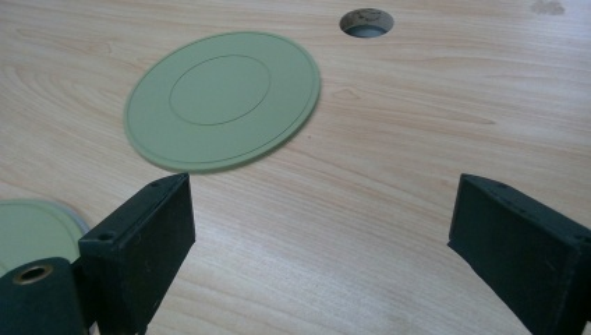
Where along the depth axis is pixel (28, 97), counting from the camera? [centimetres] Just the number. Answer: 27.6
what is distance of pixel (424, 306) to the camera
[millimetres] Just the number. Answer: 145
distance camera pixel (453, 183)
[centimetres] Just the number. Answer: 17.9
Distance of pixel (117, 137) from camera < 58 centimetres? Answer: Yep
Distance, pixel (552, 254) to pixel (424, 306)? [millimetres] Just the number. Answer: 98
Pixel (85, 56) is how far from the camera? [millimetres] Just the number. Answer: 305
